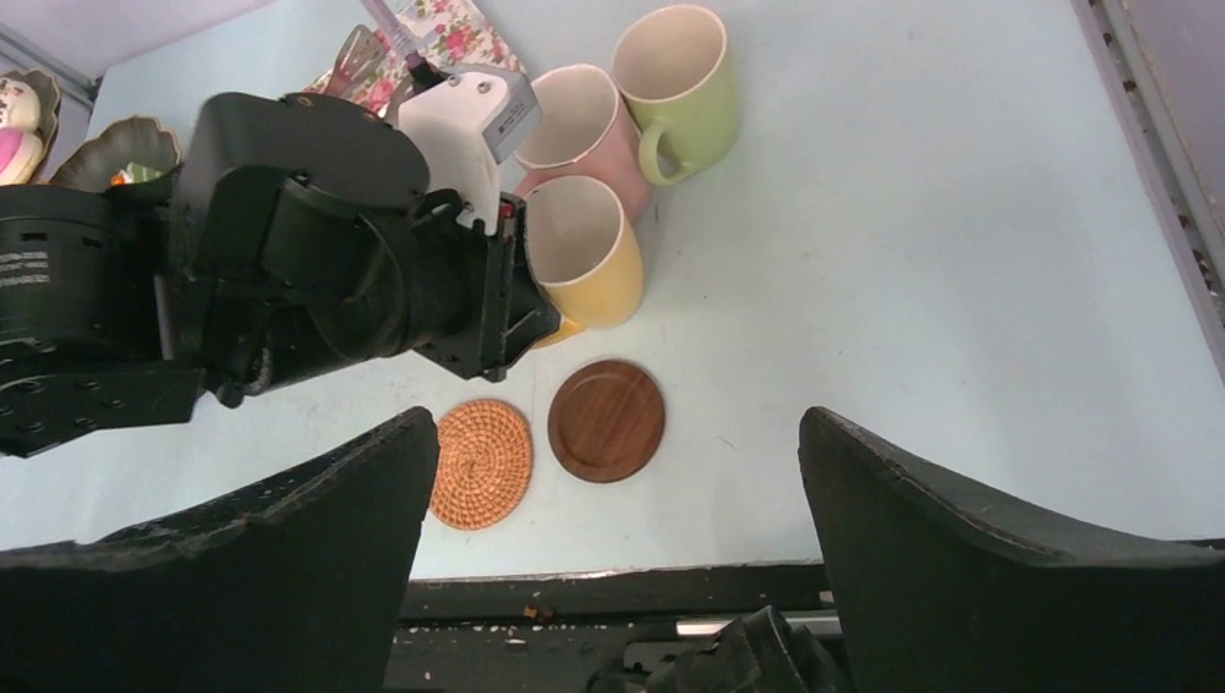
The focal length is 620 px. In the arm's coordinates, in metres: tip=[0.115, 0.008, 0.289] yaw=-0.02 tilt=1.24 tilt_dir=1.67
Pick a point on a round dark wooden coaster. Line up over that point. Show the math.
Round dark wooden coaster: at (605, 412)
Spot straight below the gripper: (762, 511)
Gap right in the image ≈ -0.106 m
Gap up in the image ≈ 0.074 m
Image right, in the arm's axes = (cos(yaw), sin(yaw)) = (cos(-0.02), sin(-0.02)) = (1.000, -0.020)
Image up, in the arm's axes = (-sin(yaw), cos(yaw)) = (0.020, 1.000)
Move = gap right × image right + gap up × image up = -0.106 × (1.000, -0.020) + 0.074 × (0.020, 1.000) = (-0.105, 0.076) m
Goal = tip + move = (0.115, 0.008) + (-0.105, 0.076) = (0.010, 0.084) m
Distance to move = √((-0.105)² + 0.076²) = 0.130 m
Lined up before moving (within 0.02 m)? 0.130 ≥ 0.02, so no
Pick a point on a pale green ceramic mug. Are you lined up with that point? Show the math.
Pale green ceramic mug: at (673, 71)
Spot straight below the gripper: (762, 511)
Gap right in the image ≈ -0.031 m
Gap up in the image ≈ 0.310 m
Image right, in the arm's axes = (cos(yaw), sin(yaw)) = (cos(-0.02), sin(-0.02)) = (1.000, -0.020)
Image up, in the arm's axes = (-sin(yaw), cos(yaw)) = (0.020, 1.000)
Move = gap right × image right + gap up × image up = -0.031 × (1.000, -0.020) + 0.310 × (0.020, 1.000) = (-0.025, 0.311) m
Goal = tip + move = (0.115, 0.008) + (-0.025, 0.311) = (0.090, 0.319) m
Distance to move = √((-0.025)² + 0.311²) = 0.312 m
Lined up (within 0.02 m)? 0.312 ≥ 0.02, so no
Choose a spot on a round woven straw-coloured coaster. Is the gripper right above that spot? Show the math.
Round woven straw-coloured coaster: at (483, 477)
Spot straight below the gripper: (762, 511)
Gap right in the image ≈ -0.206 m
Gap up in the image ≈ 0.032 m
Image right, in the arm's axes = (cos(yaw), sin(yaw)) = (cos(-0.02), sin(-0.02)) = (1.000, -0.020)
Image up, in the arm's axes = (-sin(yaw), cos(yaw)) = (0.020, 1.000)
Move = gap right × image right + gap up × image up = -0.206 × (1.000, -0.020) + 0.032 × (0.020, 1.000) = (-0.205, 0.036) m
Goal = tip + move = (0.115, 0.008) + (-0.205, 0.036) = (-0.090, 0.044) m
Distance to move = √((-0.205)² + 0.036²) = 0.208 m
Lined up (within 0.02 m)? 0.208 ≥ 0.02, so no
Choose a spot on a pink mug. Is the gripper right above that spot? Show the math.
Pink mug: at (579, 100)
Spot straight below the gripper: (762, 511)
Gap right in the image ≈ -0.092 m
Gap up in the image ≈ 0.275 m
Image right, in the arm's axes = (cos(yaw), sin(yaw)) = (cos(-0.02), sin(-0.02)) = (1.000, -0.020)
Image up, in the arm's axes = (-sin(yaw), cos(yaw)) = (0.020, 1.000)
Move = gap right × image right + gap up × image up = -0.092 × (1.000, -0.020) + 0.275 × (0.020, 1.000) = (-0.086, 0.277) m
Goal = tip + move = (0.115, 0.008) + (-0.086, 0.277) = (0.029, 0.285) m
Distance to move = √((-0.086)² + 0.277²) = 0.290 m
Lined up (within 0.02 m)? 0.290 ≥ 0.02, so no
